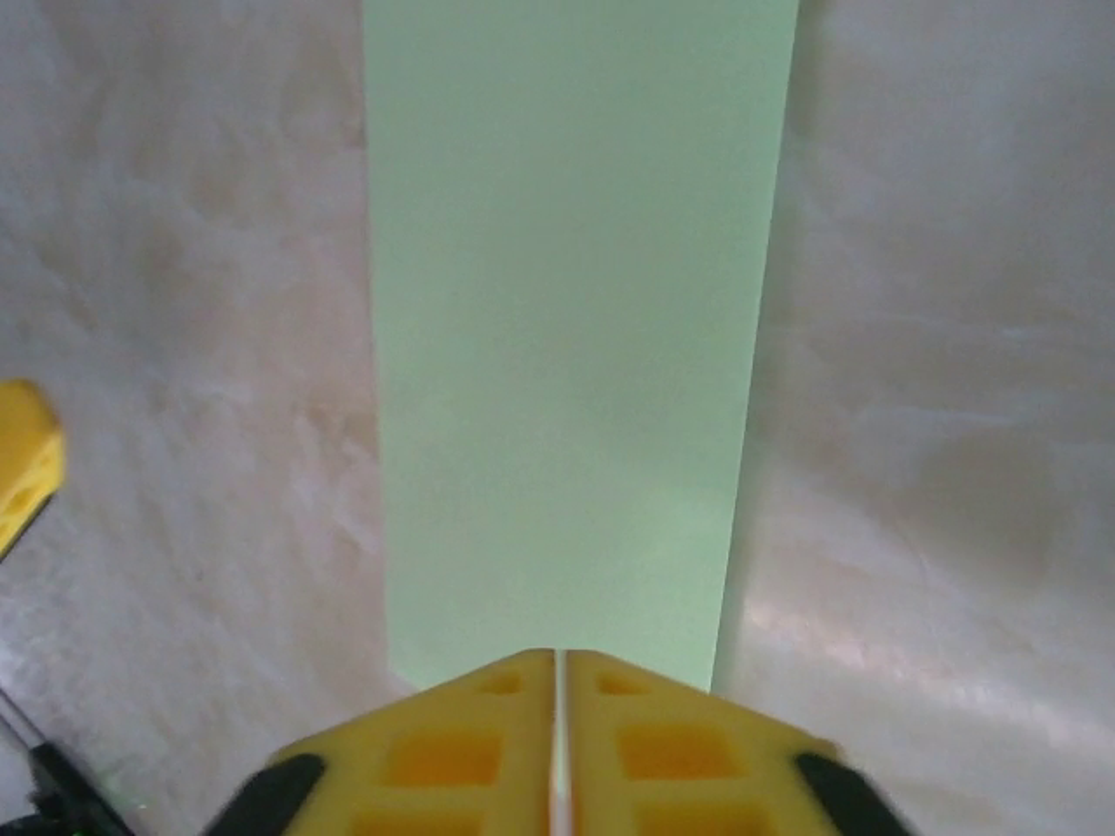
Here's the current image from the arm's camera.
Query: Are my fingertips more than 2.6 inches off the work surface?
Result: No.
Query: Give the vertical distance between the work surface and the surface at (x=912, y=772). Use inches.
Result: 0.0 inches.
